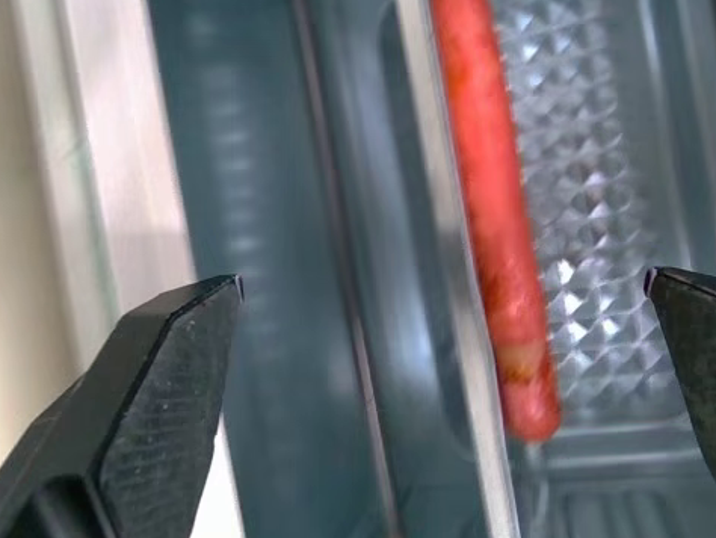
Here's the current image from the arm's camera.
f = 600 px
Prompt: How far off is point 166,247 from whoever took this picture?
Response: 108 millimeters.

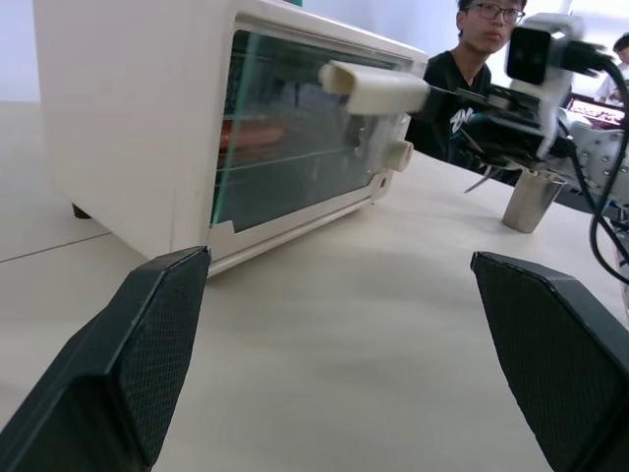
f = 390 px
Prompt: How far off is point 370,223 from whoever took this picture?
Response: 472 millimeters.

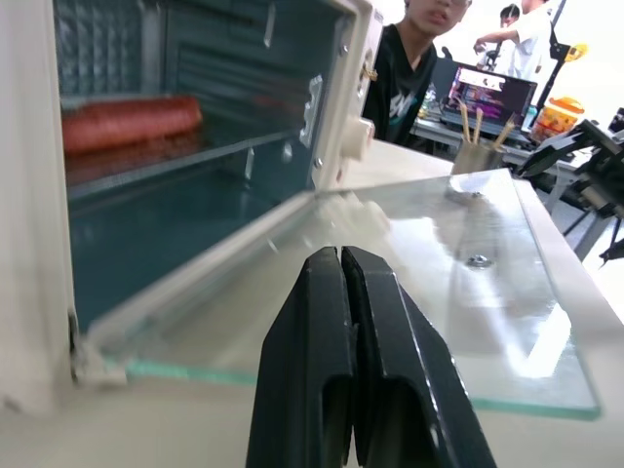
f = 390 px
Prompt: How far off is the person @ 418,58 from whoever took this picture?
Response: 1047 millimeters.

